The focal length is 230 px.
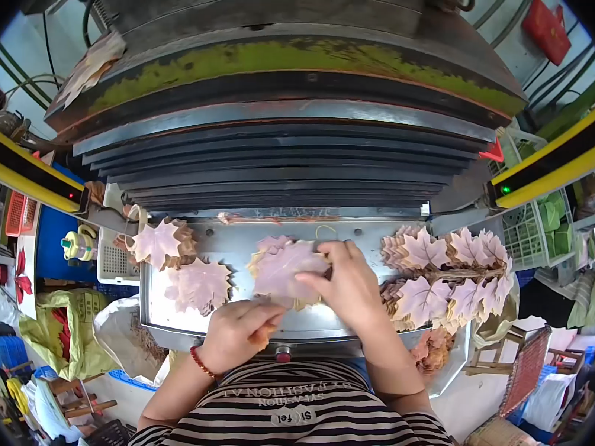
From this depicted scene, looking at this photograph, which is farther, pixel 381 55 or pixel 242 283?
pixel 242 283

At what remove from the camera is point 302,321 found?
33.8cm

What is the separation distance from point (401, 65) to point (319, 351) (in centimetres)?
40.6

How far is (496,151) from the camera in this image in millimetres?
318

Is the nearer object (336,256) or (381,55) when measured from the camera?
(381,55)

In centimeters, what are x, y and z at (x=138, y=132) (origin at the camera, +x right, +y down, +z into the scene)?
(-15.3, -8.9, 17.0)

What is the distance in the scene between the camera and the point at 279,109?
166mm

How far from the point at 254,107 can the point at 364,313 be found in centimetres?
25.0

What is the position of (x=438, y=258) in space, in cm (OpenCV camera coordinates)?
(22.5, 5.4, 31.1)

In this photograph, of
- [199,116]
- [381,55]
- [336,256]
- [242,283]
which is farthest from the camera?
[242,283]

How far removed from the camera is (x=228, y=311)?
10.24 inches

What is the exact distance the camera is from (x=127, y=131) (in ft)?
0.543

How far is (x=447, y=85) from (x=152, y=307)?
510 millimetres

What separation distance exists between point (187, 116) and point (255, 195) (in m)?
0.155

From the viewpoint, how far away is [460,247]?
11.94 inches

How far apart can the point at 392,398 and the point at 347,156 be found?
354 millimetres

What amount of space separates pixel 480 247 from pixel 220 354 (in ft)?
1.433

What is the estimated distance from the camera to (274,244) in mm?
331

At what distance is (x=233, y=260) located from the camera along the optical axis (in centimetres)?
36.6

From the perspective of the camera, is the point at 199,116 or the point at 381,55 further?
the point at 199,116

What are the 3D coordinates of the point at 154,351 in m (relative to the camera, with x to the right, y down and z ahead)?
(-0.465, 0.413, 0.547)

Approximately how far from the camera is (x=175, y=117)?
6.41 inches

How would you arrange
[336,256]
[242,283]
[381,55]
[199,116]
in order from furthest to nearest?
1. [242,283]
2. [336,256]
3. [199,116]
4. [381,55]
